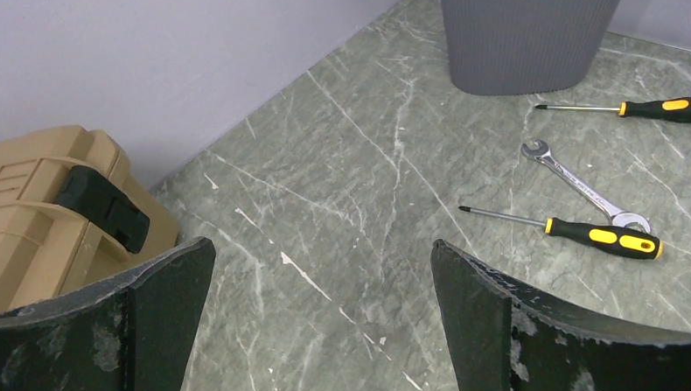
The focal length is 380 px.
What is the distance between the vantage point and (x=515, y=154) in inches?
19.98

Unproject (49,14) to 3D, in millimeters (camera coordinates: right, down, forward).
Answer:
(-354, -217, 441)

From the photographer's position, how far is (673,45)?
565 mm

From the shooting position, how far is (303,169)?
57.6 centimetres

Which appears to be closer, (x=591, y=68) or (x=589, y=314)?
(x=589, y=314)

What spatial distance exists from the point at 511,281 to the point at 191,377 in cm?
43.5

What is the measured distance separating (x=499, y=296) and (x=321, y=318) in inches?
14.60

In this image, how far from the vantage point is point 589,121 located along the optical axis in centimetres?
51.3

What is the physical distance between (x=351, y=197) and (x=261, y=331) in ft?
0.686

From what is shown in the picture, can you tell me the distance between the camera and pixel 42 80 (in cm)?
46.5

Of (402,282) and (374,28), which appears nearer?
(402,282)

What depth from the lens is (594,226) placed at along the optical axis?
40.3 centimetres

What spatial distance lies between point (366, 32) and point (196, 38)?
0.336m

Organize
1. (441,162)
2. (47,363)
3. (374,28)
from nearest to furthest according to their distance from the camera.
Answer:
(47,363) < (441,162) < (374,28)

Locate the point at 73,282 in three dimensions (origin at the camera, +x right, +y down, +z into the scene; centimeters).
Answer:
(-24.6, 7.8, 33.2)

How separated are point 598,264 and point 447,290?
363 mm

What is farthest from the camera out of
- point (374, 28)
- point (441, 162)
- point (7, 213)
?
point (374, 28)

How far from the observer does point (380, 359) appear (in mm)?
394

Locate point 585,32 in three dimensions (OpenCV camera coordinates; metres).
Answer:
(0.309, -0.209, 0.491)

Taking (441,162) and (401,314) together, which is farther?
(441,162)

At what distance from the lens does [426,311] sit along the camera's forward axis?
0.413 m

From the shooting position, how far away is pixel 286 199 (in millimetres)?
548

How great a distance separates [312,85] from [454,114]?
266mm
